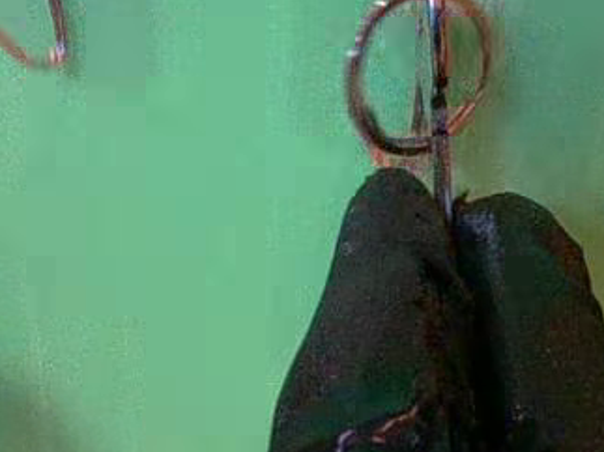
How far back from the lens is the point at (x=51, y=198)? 18.8cm
Is the point at (x=14, y=238) nearer than 40cm to the camera or not? yep
For this photo, is the point at (x=244, y=299) or the point at (x=522, y=402) closer to the camera? the point at (x=522, y=402)
Depth estimate for the point at (x=397, y=312), please. 6.8cm
Tell me the distance between the camera and the point at (x=229, y=45). 13.6cm
Estimate the distance between the camera and the point at (x=208, y=322). 16.7cm
